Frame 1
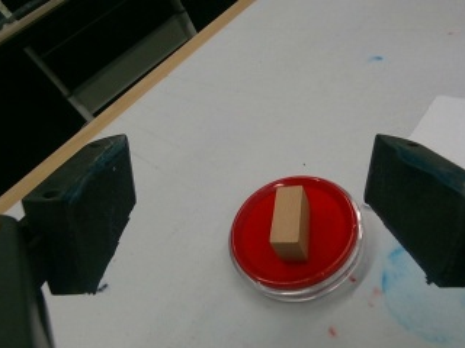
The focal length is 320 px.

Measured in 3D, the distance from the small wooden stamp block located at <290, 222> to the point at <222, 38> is three hundred sixty-eight millimetres.
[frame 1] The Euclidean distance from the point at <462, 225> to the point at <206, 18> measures one thousand nine hundred thirty-four millimetres.
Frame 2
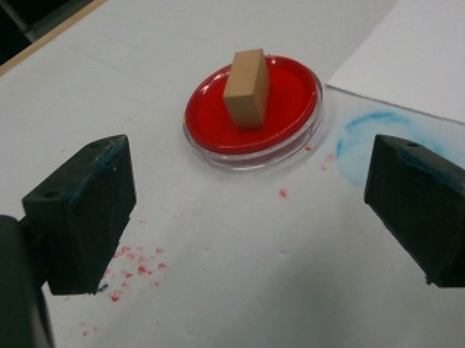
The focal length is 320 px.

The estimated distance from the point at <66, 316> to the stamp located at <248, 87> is one hundred thirty-seven millimetres.
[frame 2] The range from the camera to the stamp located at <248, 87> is one hundred forty-seven millimetres.
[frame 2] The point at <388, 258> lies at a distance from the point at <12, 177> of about two hundred forty-four millimetres.
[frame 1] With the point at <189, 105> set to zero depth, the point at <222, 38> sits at ninety-four millimetres.
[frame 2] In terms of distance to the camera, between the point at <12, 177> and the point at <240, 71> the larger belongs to the point at <12, 177>.
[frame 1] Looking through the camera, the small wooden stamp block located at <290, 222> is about one hundred sixty-one millimetres away.
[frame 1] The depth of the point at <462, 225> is seventy millimetres.
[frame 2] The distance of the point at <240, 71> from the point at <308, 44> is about eighty-four millimetres.
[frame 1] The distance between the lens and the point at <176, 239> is two hundred thirty-two millimetres.
